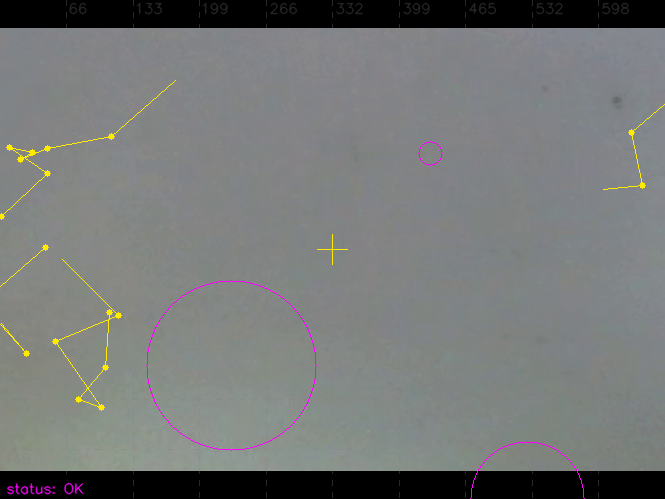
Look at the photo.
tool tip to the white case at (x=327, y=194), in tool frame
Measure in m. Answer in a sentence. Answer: In the tool frame, the white case at (x=327, y=194) is offset from the fingertips by 0.001 m right, 0.042 m up and 0.007 m back.
